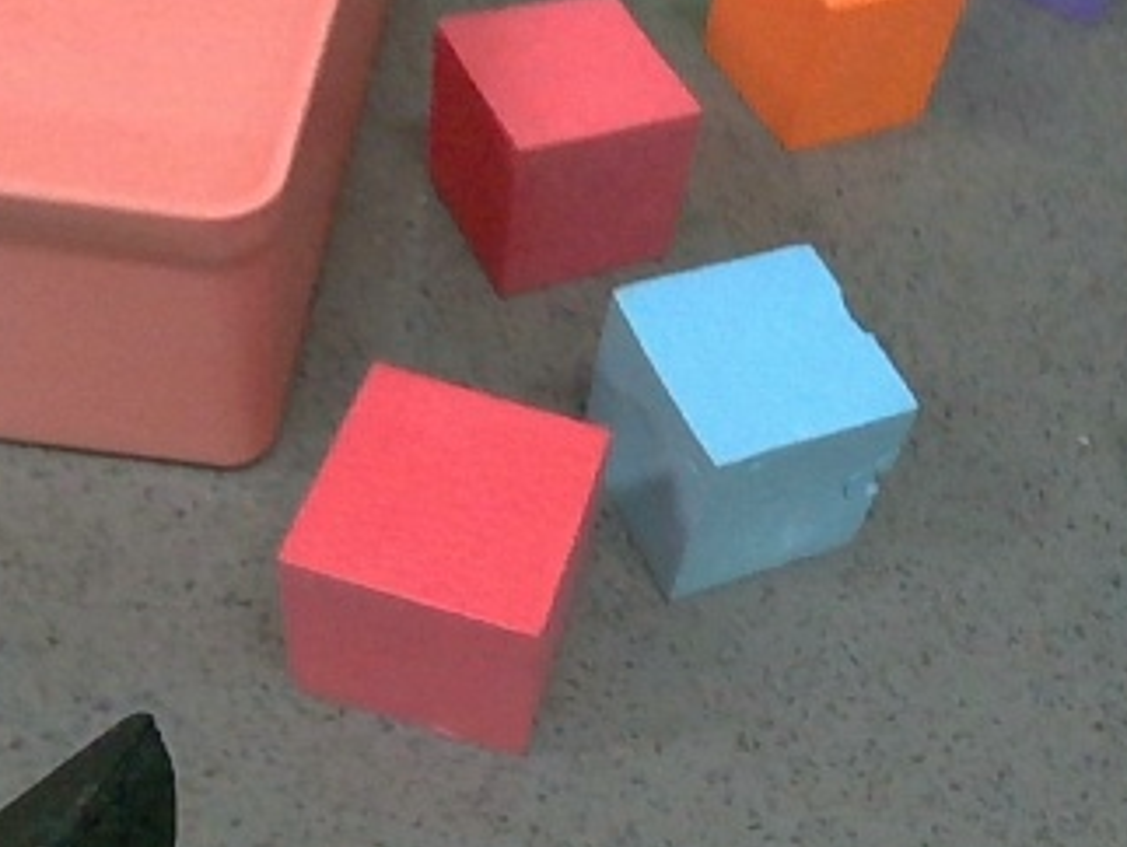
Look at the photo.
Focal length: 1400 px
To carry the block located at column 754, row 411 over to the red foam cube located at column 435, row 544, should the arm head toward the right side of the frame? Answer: No
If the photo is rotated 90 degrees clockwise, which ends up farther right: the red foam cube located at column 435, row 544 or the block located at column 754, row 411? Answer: The block
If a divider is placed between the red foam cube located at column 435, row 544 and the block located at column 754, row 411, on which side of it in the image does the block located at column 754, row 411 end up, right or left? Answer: Right
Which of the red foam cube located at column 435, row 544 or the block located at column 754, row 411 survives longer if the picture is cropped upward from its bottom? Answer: The block
